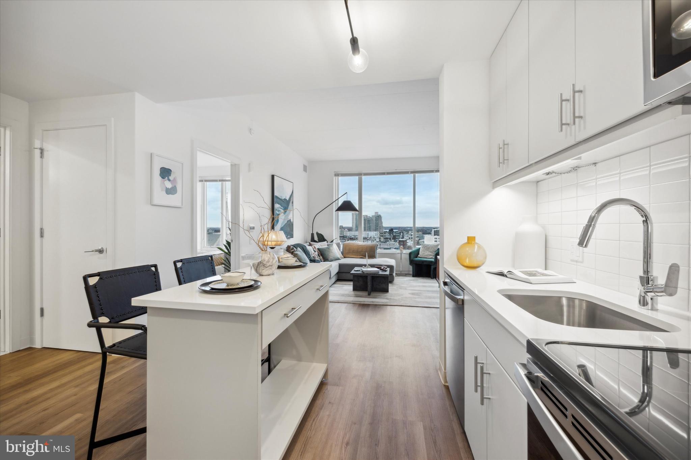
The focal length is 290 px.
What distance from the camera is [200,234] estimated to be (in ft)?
22.7

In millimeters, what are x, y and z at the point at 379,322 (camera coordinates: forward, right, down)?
(3529, 418, 1135)

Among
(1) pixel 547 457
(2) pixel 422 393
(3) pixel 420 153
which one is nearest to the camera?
(1) pixel 547 457

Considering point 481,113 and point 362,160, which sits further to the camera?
point 362,160

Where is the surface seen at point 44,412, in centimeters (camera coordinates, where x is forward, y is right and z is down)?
(184, -191, 116)

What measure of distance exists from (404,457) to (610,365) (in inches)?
52.4

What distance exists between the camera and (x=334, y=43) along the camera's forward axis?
191 centimetres

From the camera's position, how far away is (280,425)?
154cm

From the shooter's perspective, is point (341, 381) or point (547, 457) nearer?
point (547, 457)

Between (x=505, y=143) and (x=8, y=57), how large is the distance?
3.53m

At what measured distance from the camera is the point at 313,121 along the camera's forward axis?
443 cm

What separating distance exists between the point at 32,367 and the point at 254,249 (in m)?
2.50

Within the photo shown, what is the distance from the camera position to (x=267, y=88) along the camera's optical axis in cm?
257

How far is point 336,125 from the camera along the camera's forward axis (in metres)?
4.62

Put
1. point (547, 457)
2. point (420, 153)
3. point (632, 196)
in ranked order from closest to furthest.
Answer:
point (547, 457), point (632, 196), point (420, 153)

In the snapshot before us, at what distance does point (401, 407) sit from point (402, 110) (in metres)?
3.53

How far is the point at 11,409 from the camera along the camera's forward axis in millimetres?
1880

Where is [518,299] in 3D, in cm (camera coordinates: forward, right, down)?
(133, 80, 32)

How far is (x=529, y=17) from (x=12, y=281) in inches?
181

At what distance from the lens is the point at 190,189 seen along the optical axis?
3.22m

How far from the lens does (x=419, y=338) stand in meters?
3.05

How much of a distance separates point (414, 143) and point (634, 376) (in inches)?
220

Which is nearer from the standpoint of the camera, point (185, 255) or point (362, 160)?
point (185, 255)
